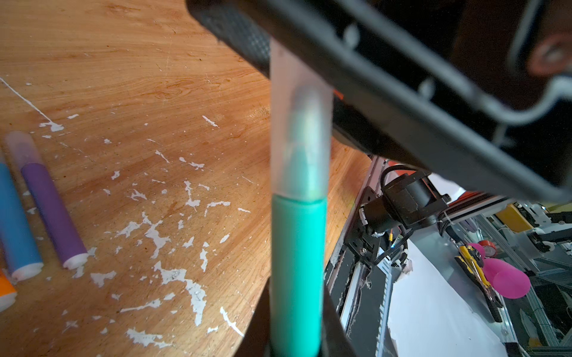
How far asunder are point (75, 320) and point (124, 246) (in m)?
0.056

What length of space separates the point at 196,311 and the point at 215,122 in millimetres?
258

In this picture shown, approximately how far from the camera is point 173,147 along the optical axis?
279 mm

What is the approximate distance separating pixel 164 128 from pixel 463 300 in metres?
0.718

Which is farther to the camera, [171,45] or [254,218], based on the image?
[171,45]

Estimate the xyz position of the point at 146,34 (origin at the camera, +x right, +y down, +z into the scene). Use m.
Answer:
(-0.264, -0.233, 0.364)

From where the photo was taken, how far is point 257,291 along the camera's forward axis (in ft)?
0.790

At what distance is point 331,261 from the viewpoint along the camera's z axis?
0.331m

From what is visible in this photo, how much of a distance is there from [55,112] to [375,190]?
577 millimetres

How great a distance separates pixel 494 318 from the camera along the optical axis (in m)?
0.514

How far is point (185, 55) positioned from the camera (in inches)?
15.49

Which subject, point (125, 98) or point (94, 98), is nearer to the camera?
point (94, 98)

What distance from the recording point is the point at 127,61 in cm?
31.1

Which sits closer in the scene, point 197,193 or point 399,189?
point 197,193

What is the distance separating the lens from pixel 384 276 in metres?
0.375

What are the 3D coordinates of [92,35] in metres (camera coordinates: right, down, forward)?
(-0.298, -0.189, 0.300)

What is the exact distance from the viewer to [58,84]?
23.9 centimetres

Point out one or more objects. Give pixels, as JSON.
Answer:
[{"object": "green pen", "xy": [297, 262]}, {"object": "clear pen cap", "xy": [298, 139]}]
